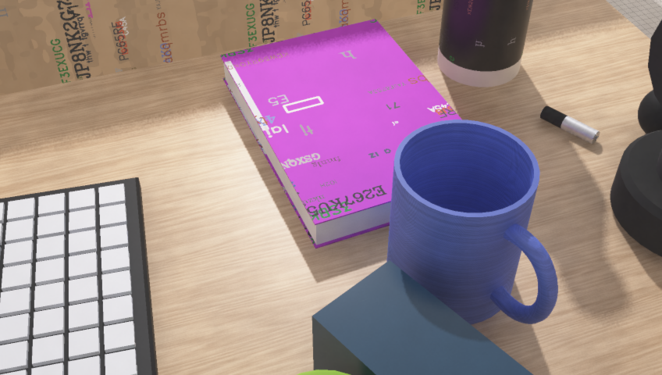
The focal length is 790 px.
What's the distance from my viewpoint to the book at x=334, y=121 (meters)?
0.56
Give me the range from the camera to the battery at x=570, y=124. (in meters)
0.58
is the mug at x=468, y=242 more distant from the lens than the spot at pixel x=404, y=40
nope
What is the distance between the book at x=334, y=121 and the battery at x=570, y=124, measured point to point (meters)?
0.17
